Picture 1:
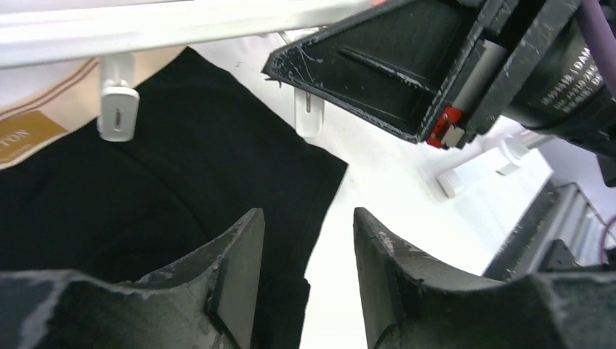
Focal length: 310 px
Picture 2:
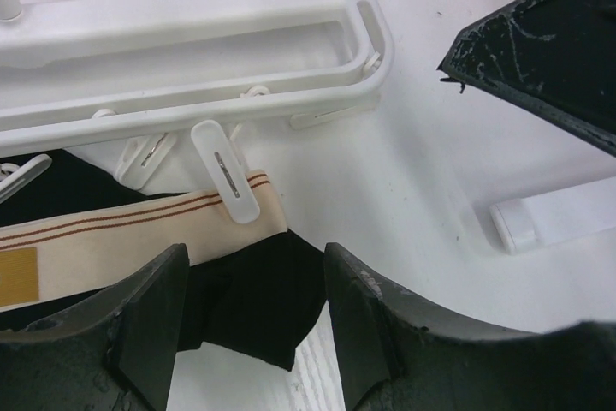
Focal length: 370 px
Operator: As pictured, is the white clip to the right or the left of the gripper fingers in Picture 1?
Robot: left
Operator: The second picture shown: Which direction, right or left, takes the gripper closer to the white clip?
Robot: left
